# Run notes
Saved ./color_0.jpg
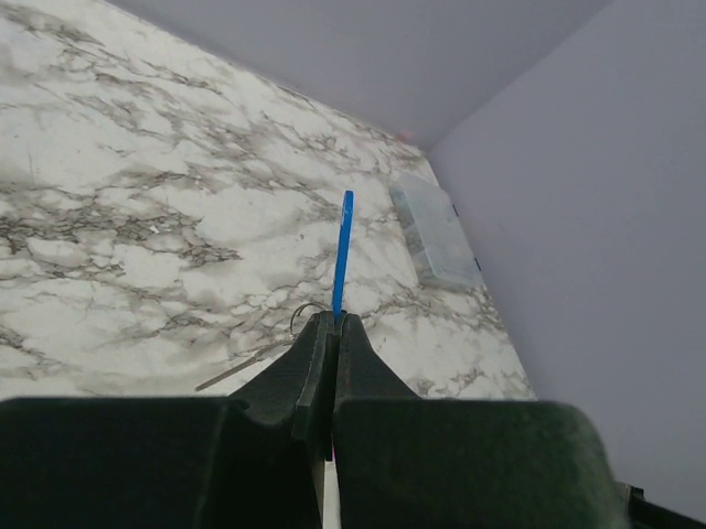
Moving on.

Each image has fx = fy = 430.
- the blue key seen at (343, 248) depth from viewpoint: 13.9 centimeters
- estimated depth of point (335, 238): 58.6 centimeters
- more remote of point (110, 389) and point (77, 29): point (77, 29)
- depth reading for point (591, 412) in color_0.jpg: 74.0 centimeters
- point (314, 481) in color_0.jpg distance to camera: 6.8 centimeters
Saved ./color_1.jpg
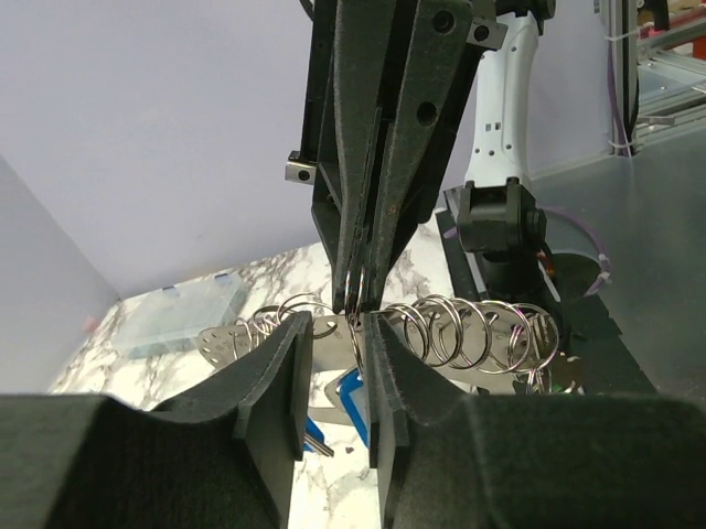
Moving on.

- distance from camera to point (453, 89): 18.6 centimeters
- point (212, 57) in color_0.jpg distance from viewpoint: 58.9 centimeters
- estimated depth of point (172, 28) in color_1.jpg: 65.0 centimeters
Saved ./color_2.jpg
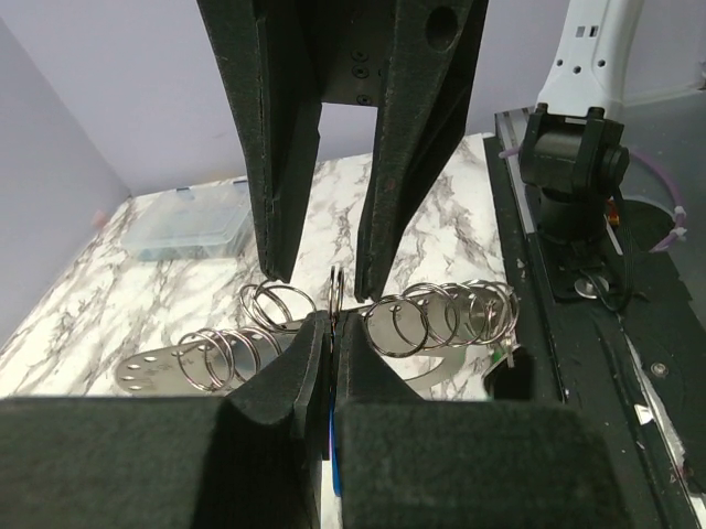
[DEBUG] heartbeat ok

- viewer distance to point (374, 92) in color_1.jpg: 16.1 centimeters
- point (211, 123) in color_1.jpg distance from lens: 73.6 centimeters
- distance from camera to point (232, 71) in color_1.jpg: 68.5 centimeters
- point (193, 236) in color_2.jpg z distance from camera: 61.8 centimeters
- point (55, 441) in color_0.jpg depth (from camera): 3.1 centimeters
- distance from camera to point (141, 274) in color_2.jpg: 66.3 centimeters
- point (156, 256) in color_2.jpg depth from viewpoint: 67.3 centimeters
